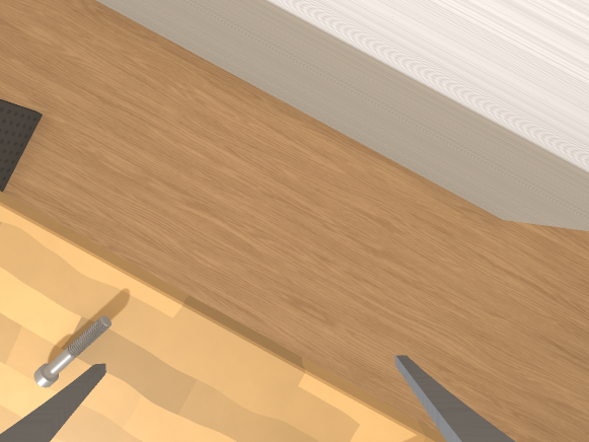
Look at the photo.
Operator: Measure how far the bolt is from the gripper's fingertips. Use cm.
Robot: around 26.9 cm
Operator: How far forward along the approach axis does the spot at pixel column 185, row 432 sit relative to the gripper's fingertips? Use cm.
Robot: around 20.8 cm
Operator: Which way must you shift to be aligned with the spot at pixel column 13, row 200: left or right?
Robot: left
